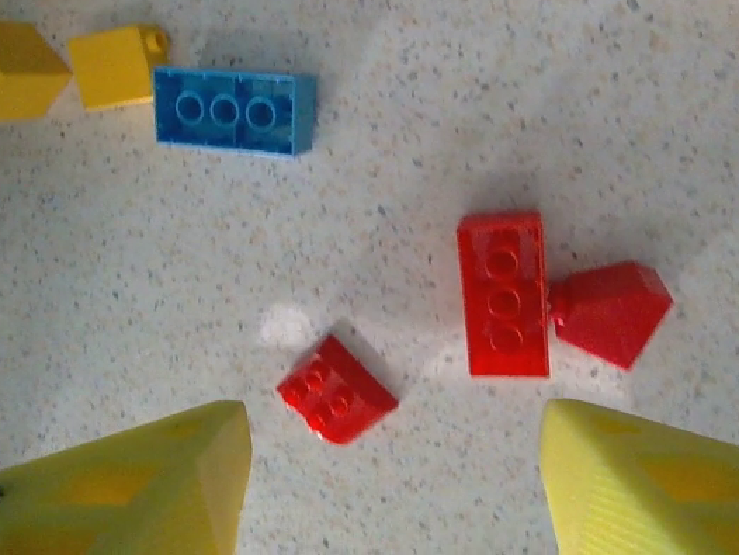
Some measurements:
Operator: If a divider were set up midway between the small red brick near column 337, row 389 and the long red brick near column 505, row 292, which compartment would the long red brick near column 505, row 292 end up in, from the camera's view: right or left?
Robot: Right.
Operator: If the wrist rolled 180 degrees so the camera is upside down, would the long red brick near column 505, row 292 show up to the right or left of the small red brick near column 337, row 389?
Robot: Left.
